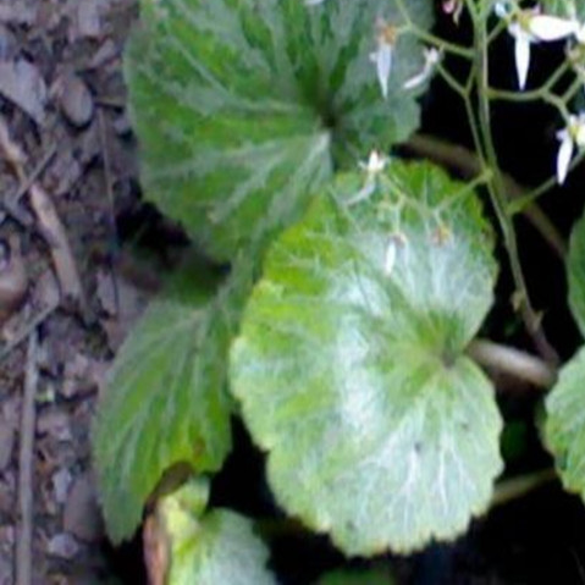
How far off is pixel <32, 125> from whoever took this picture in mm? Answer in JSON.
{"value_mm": 553}
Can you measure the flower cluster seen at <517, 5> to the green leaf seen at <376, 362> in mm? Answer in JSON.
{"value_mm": 66}
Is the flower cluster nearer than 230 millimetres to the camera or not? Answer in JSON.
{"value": false}
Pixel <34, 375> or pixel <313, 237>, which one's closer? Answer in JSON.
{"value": "pixel <313, 237>"}
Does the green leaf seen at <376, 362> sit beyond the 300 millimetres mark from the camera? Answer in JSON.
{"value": true}
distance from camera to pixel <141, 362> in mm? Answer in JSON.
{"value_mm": 503}
